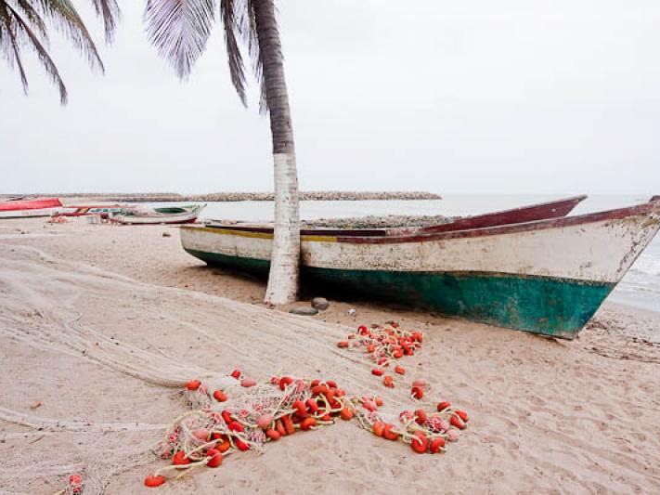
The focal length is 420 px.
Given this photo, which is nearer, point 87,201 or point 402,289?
point 402,289

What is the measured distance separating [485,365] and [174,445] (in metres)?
2.91

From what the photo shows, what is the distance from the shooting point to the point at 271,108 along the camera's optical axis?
6.14m

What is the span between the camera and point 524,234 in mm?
4421

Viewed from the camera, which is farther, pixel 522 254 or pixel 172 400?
pixel 522 254

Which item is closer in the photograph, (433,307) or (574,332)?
(574,332)

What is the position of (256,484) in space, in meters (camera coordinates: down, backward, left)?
(1.21, -2.18, 0.37)

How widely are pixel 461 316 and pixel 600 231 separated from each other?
5.83ft

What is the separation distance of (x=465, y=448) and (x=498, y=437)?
1.02 ft

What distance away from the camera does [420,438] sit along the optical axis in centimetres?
259

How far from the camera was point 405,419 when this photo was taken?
280 centimetres

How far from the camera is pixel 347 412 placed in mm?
2837

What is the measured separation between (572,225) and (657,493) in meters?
2.56

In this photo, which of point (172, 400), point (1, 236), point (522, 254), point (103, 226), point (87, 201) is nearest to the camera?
point (172, 400)

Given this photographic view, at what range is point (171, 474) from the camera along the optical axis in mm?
2225

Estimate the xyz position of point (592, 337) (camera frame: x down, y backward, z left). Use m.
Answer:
(1.19, -5.51, -3.48)

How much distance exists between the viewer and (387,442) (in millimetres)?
2618

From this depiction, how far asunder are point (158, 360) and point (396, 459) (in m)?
2.31

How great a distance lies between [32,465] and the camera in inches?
89.0

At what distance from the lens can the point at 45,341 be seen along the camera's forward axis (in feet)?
13.1

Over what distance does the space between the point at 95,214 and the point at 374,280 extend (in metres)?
19.8

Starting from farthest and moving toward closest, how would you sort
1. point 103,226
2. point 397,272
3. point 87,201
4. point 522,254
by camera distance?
point 87,201, point 103,226, point 397,272, point 522,254

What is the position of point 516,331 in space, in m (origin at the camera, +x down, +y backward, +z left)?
(0.95, -4.75, -2.12)
